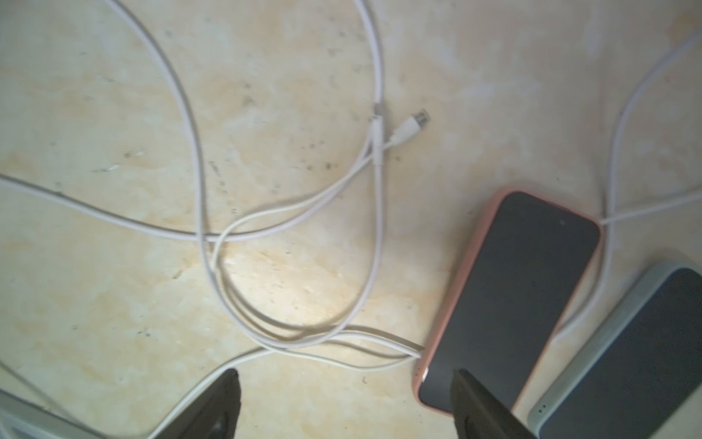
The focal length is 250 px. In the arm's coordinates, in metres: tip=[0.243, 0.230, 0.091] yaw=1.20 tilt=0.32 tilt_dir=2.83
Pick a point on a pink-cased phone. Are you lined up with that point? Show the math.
Pink-cased phone: at (513, 296)
Going straight down, the gripper lands at: (351, 287)
Gap right in the picture ≈ 0.105 m
Gap up in the picture ≈ 0.000 m
Picture right, in the arm's axes = (cos(yaw), sin(yaw)) = (cos(1.20), sin(1.20)) = (0.362, 0.932)
Picture up, in the arm's axes = (-sin(yaw), cos(yaw)) = (-0.932, 0.362)
Move = gap right × picture right + gap up × picture up = 0.105 × (0.362, 0.932) + 0.000 × (-0.932, 0.362) = (0.038, 0.098) m
Goal = tip + move = (0.243, 0.230) + (0.038, 0.098) = (0.281, 0.328) m
Length of the move = √(0.038² + 0.098²) = 0.105 m
Lined up (within 0.02 m)? 0.105 ≥ 0.02, so no
